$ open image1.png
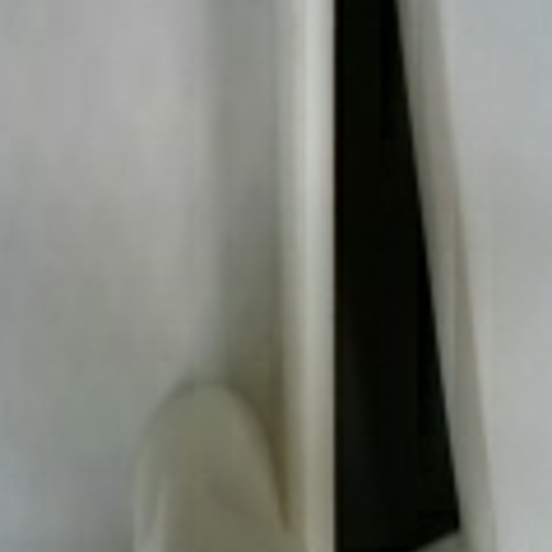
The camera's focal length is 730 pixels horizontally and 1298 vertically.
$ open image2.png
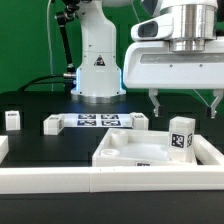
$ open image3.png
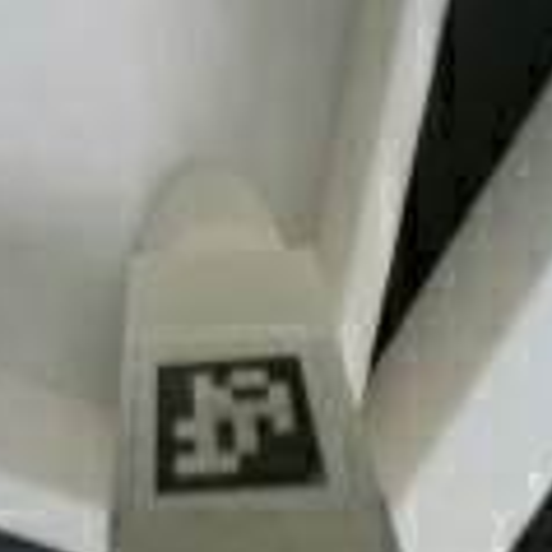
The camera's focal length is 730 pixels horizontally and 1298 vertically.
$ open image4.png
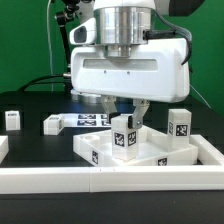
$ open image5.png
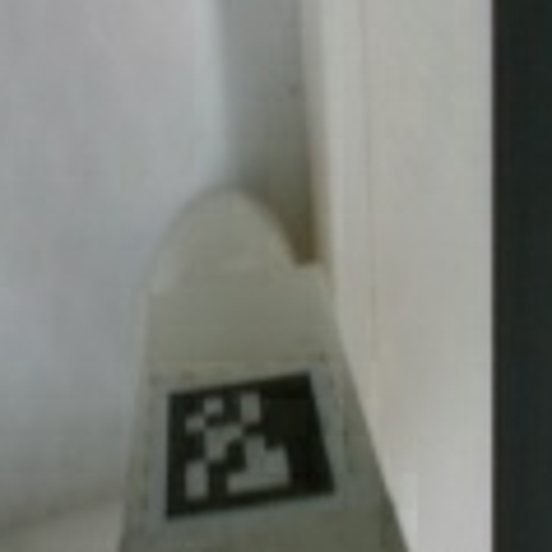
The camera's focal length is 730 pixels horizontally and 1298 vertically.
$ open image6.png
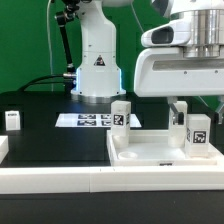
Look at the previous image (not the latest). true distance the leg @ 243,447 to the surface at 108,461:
8 centimetres
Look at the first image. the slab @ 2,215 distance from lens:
15 centimetres
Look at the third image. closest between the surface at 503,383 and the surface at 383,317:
the surface at 503,383
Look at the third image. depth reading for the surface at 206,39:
14 centimetres
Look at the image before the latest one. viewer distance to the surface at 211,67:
15 centimetres
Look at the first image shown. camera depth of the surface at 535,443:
15 centimetres
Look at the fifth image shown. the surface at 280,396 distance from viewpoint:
10 centimetres
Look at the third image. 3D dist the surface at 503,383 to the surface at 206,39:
7 centimetres
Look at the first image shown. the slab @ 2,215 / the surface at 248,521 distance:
6 centimetres
